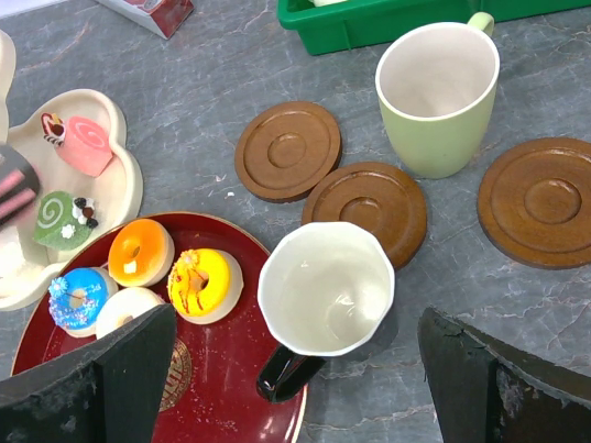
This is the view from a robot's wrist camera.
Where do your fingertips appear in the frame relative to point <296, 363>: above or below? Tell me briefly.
In the frame, the fingertips are above point <296, 363>.
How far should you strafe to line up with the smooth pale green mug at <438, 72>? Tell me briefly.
Roughly 0.113 meters to the right for the smooth pale green mug at <438, 72>.
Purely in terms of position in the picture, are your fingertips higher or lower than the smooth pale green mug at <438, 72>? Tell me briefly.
The fingertips are lower in the picture.
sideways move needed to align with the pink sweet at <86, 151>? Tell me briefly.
Roughly 0.230 meters to the left for the pink sweet at <86, 151>.
